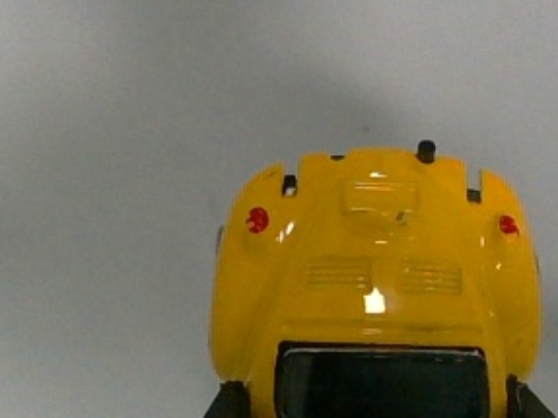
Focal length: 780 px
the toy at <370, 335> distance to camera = 89 millimetres
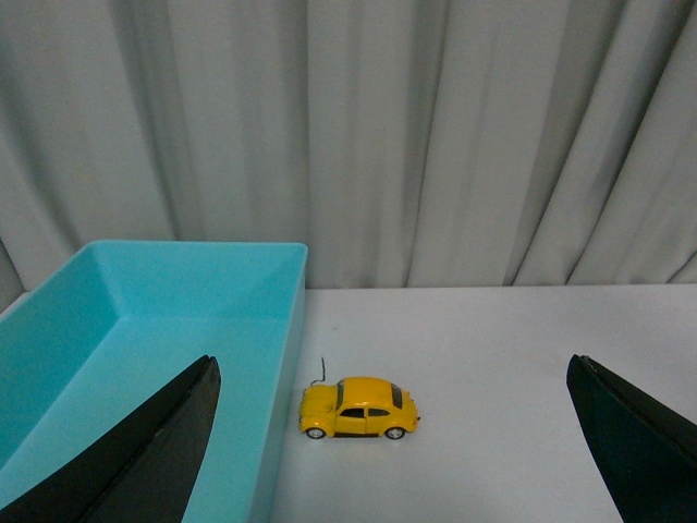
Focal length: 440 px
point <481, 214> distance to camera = 505 millimetres
